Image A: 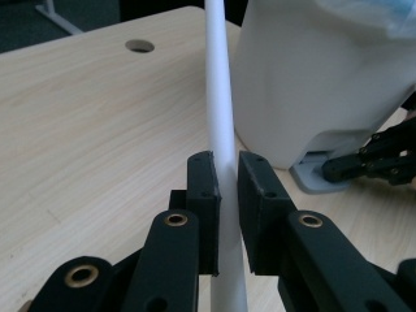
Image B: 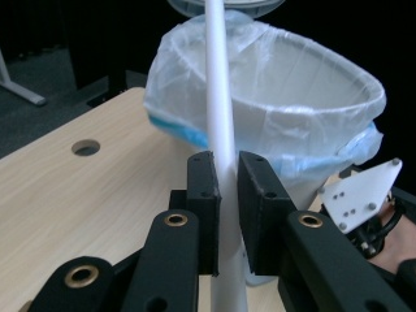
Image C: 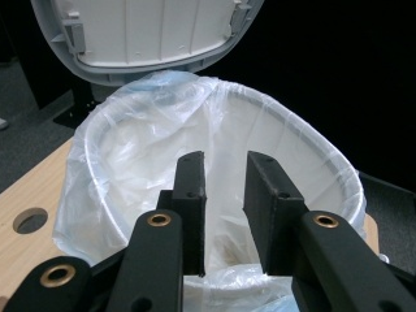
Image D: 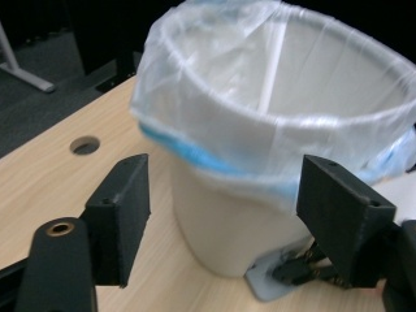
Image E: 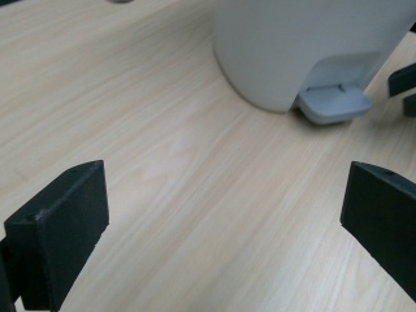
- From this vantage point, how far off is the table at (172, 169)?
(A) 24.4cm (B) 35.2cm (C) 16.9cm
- (A)
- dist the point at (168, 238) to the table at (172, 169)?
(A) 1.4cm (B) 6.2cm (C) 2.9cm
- (B)
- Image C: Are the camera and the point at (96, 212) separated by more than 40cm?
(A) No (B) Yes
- (A)
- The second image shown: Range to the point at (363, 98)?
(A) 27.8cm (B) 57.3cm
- (A)
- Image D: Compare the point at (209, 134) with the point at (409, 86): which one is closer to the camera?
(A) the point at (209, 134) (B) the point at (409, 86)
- (A)
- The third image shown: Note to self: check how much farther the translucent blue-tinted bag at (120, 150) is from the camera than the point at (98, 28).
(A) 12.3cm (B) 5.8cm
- (B)
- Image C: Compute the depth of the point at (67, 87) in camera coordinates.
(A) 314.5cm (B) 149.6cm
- (B)
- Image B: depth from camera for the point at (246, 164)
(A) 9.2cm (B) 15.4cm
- (A)
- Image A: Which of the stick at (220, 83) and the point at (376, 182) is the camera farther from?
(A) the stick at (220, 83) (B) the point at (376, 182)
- (B)
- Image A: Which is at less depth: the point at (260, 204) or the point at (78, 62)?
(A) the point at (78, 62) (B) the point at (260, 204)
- (B)
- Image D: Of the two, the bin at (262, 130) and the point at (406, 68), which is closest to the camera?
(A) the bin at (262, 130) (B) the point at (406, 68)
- (A)
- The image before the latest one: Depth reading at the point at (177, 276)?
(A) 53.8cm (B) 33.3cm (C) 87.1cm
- (B)
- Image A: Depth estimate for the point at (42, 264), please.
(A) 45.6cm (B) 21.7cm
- (B)
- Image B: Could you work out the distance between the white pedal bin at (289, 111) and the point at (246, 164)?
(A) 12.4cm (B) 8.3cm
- (A)
